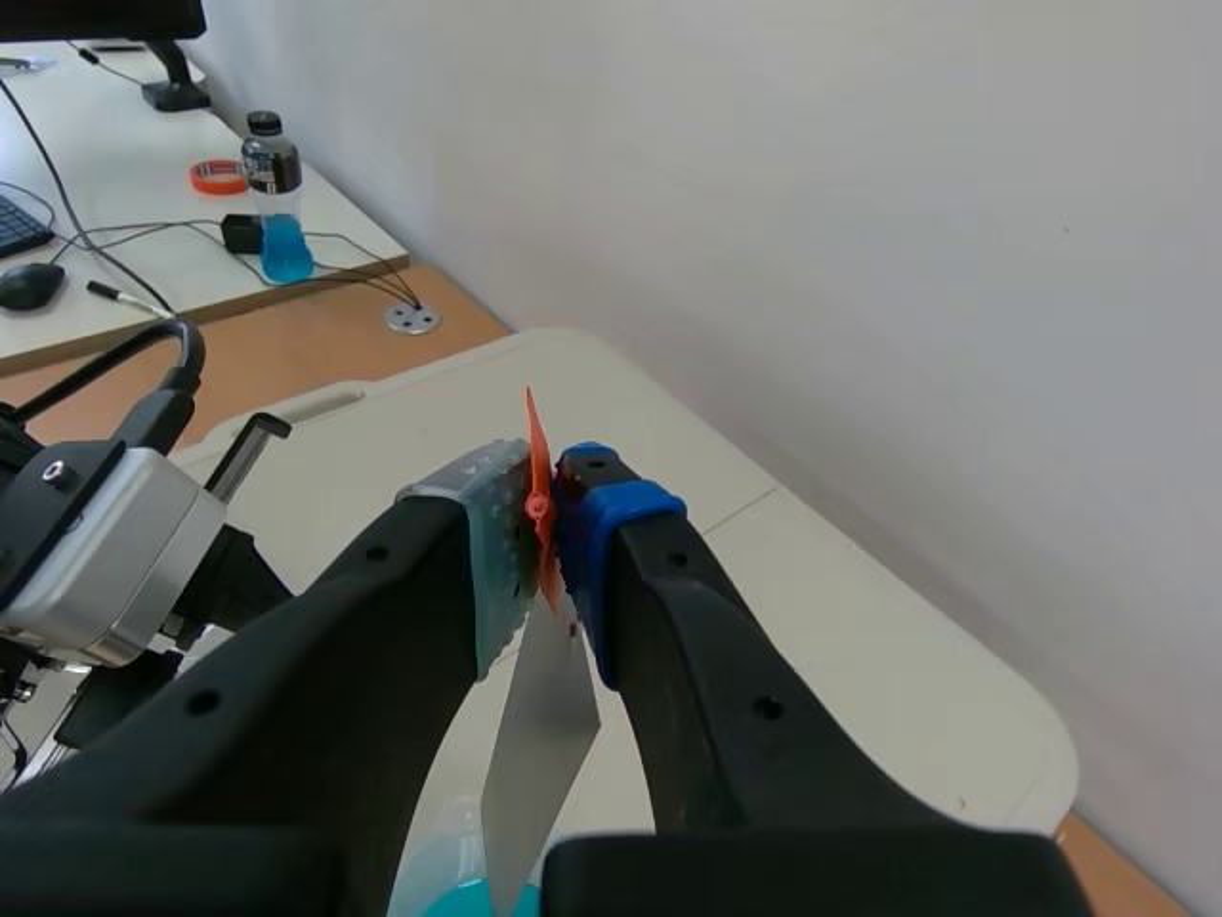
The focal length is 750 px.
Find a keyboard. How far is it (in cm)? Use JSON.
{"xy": [23, 234], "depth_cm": 100.7}
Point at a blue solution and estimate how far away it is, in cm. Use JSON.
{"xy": [287, 256], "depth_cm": 103.8}
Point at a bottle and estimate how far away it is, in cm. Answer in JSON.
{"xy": [270, 153], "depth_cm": 92.7}
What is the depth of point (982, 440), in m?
0.605
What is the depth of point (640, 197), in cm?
78.1
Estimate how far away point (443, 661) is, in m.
0.098
